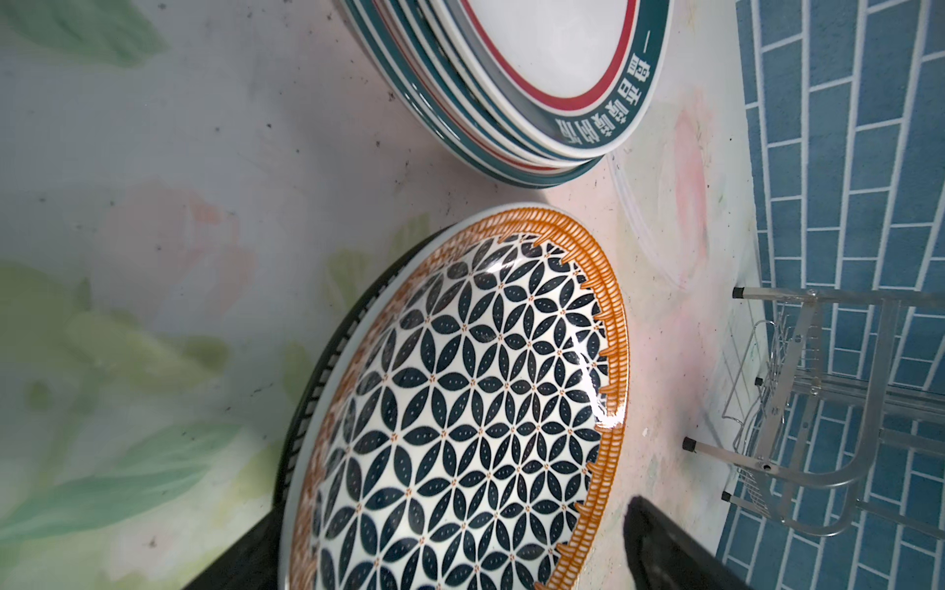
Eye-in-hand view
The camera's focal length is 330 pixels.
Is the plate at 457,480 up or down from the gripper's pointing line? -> down
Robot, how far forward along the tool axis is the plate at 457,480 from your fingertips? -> 2.0 inches
